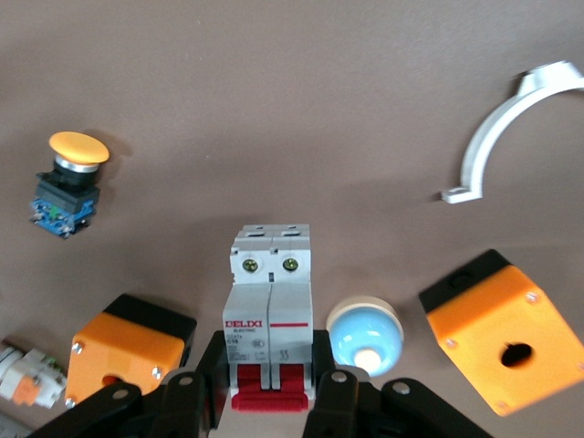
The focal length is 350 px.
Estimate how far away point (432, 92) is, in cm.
24.2
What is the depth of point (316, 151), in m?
0.26
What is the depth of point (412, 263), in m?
0.28
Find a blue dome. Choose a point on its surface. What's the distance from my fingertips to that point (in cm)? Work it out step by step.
Where the fingertips would meet: at (271, 349), depth ≈ 16.4 cm
Blue dome: at (366, 333), depth ≈ 26.8 cm
Ahead = object depth − fingertip depth = 26.8 − 16.4 = 10.4 cm
Right of the fingertips ≈ 6.6 cm
Down from the fingertips ≈ 2.6 cm
Distance = √(ahead² + right² + down²) = √(10.4² + 6.6² + 2.6²) = 12.6 cm
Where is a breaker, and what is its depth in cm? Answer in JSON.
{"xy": [269, 301], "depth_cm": 14.5}
